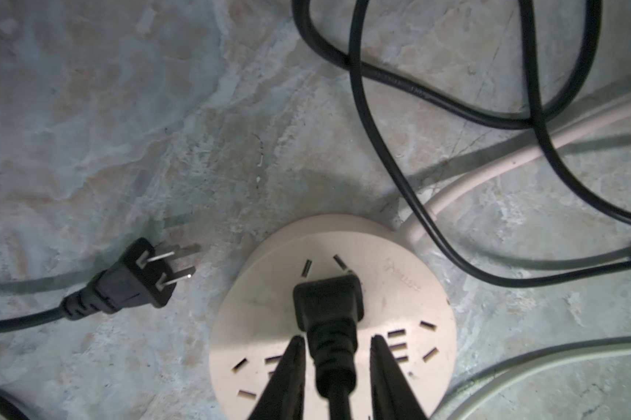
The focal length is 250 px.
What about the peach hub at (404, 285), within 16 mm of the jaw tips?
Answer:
No.
